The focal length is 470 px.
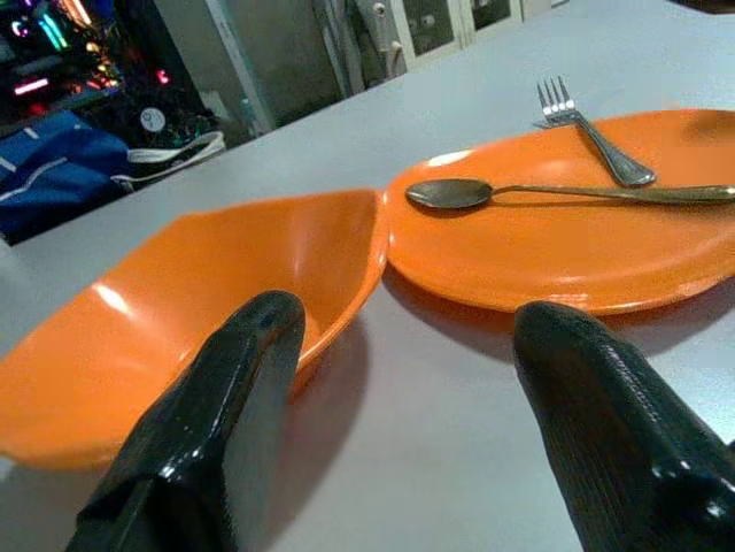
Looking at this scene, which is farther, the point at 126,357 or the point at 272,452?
the point at 126,357

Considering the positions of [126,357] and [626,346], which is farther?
[126,357]

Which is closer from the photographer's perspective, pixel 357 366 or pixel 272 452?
pixel 272 452

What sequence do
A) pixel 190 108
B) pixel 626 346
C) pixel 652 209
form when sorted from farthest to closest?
pixel 190 108 > pixel 652 209 > pixel 626 346

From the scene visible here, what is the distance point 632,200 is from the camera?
26.3cm

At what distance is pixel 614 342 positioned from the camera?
2.94 inches

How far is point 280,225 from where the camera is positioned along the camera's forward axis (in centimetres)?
28.7

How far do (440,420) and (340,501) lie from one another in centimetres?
5.1

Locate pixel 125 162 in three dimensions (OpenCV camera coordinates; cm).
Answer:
(-40.9, -19.3, 77.0)

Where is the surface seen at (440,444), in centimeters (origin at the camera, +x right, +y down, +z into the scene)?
(2.7, 6.5, 18.5)

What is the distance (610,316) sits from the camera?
205 mm

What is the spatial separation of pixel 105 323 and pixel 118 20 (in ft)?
3.487

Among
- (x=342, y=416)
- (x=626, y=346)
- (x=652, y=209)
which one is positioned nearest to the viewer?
(x=626, y=346)

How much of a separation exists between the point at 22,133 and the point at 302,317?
2.908ft

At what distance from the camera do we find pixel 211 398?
2.55 inches

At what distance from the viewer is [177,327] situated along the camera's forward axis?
288mm

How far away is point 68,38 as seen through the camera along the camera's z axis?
1011 millimetres

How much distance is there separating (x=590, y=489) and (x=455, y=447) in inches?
4.45

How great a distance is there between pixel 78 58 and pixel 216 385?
125.4 cm

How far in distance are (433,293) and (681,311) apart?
0.107 m

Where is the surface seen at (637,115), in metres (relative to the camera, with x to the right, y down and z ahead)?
(0.192, -0.119, 0.336)

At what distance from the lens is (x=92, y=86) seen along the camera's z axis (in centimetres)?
105.5

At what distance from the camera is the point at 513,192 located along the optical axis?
31.6cm
